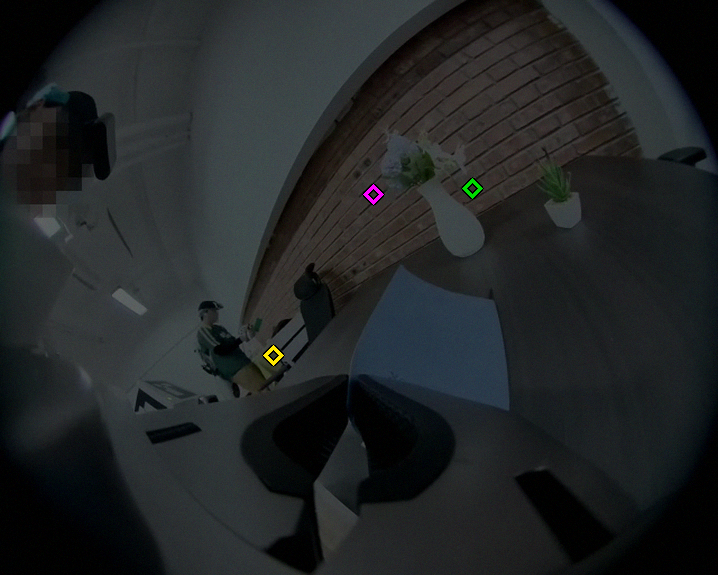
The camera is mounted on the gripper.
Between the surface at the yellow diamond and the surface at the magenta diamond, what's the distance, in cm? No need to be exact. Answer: roughly 151 cm
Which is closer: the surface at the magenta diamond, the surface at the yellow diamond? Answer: That's the surface at the magenta diamond.
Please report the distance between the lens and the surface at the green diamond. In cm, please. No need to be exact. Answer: Somewhere near 50 cm.
